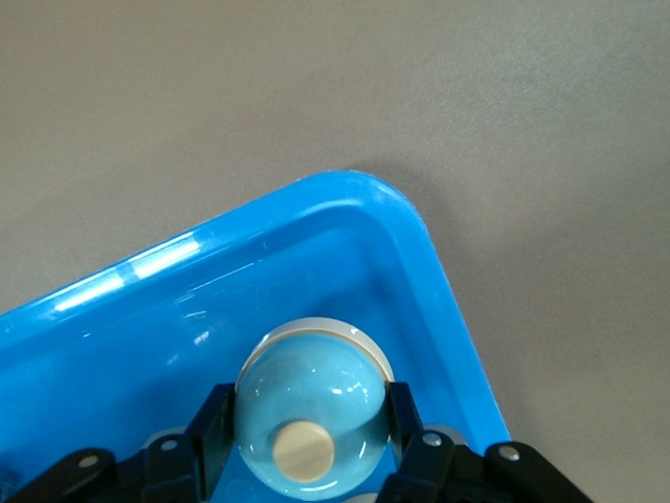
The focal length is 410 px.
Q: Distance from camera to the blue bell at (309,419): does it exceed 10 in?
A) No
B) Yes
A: A) No
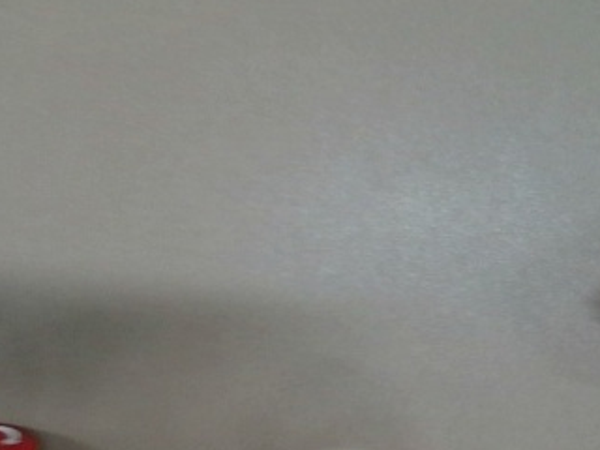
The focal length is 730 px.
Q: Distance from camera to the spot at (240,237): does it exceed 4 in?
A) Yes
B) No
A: A) Yes
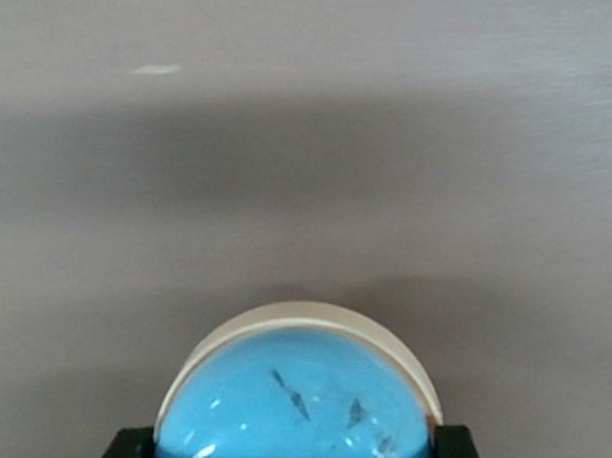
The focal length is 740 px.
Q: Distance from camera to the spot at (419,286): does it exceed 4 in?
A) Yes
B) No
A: A) Yes
